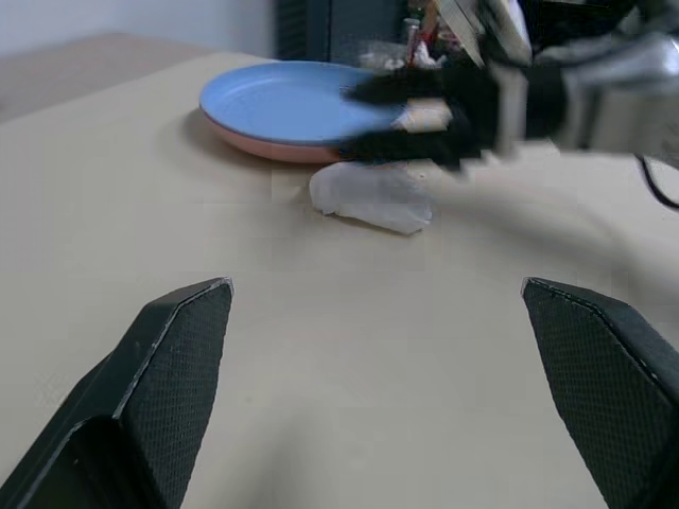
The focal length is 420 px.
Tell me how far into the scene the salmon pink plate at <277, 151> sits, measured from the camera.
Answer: 328 mm
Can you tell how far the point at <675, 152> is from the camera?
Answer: 229 mm
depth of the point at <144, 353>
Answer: 63 mm
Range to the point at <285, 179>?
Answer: 333 mm
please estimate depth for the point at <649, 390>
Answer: 60 mm
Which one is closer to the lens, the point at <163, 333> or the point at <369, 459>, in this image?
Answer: The point at <163, 333>
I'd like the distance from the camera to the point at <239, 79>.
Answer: 442 mm
